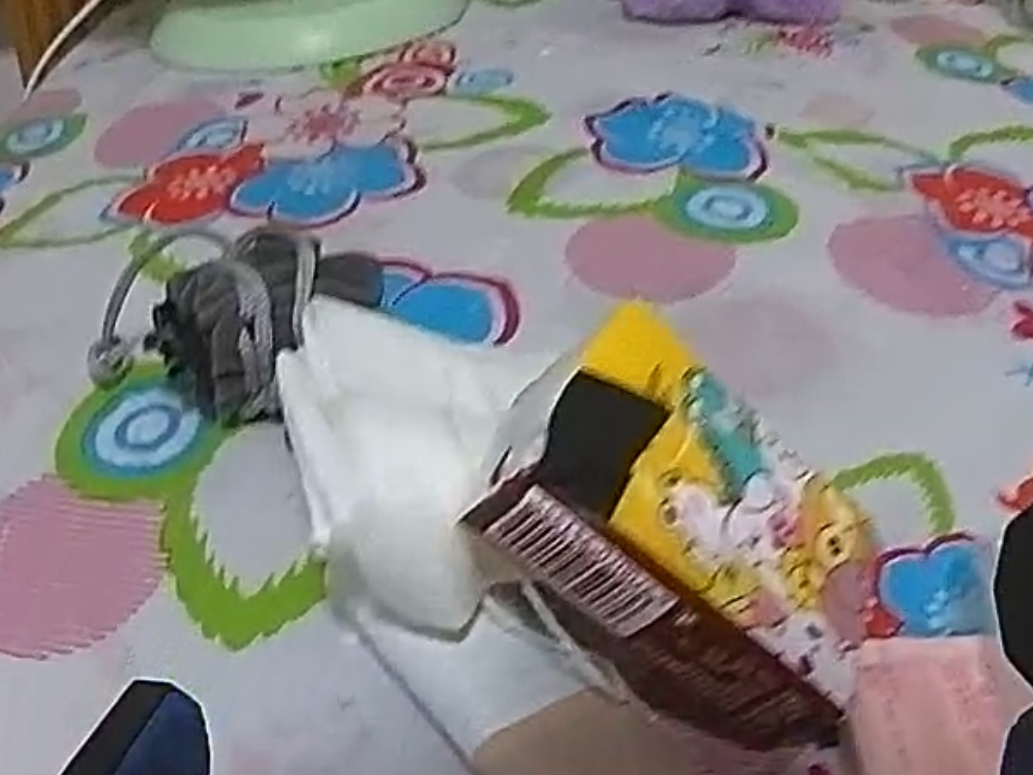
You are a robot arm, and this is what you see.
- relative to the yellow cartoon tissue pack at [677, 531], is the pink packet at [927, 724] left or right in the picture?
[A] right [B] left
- [A] right
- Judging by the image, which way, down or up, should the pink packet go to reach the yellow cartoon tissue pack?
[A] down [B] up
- [B] up
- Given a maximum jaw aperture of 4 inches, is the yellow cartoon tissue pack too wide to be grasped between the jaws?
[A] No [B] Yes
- [A] No
